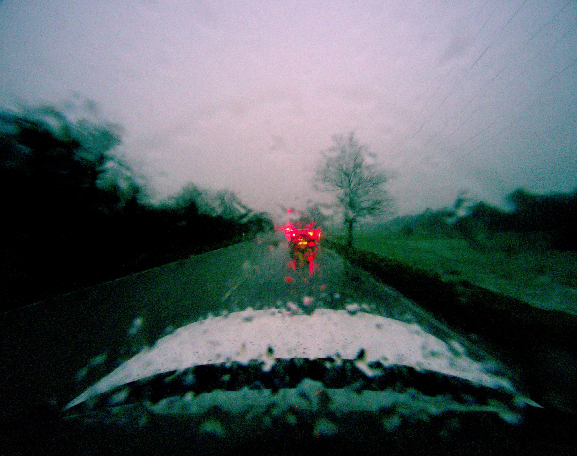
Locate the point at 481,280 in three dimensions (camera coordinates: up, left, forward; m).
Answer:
(-4.43, -15.75, 18.03)

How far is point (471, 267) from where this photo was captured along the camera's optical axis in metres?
24.4

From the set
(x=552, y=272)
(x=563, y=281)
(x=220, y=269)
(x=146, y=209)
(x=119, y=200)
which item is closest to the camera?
(x=220, y=269)

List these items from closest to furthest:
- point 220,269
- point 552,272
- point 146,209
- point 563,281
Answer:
point 220,269 → point 146,209 → point 563,281 → point 552,272

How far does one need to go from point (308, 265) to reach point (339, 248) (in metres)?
2.97

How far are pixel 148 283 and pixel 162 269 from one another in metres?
2.51

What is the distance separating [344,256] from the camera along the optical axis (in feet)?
36.2

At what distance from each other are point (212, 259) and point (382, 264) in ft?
25.5

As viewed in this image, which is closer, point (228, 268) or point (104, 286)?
point (104, 286)

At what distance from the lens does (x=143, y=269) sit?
810 cm

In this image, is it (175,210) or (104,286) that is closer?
(104,286)

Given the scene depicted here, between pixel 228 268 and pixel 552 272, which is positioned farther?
pixel 552 272

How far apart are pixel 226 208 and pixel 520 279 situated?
113ft

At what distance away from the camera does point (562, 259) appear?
29.2 meters

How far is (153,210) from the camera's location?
627 inches

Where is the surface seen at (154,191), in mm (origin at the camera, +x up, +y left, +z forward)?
(2765, 10897, 17004)

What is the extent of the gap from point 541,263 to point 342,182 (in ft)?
84.6

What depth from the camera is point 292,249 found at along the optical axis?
13.8 metres

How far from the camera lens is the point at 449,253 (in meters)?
37.0

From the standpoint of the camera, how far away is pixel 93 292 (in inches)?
213

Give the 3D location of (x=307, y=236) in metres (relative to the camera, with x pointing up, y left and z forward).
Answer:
(-0.63, -0.95, 13.93)

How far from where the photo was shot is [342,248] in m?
15.1

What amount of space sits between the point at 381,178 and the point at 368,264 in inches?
723
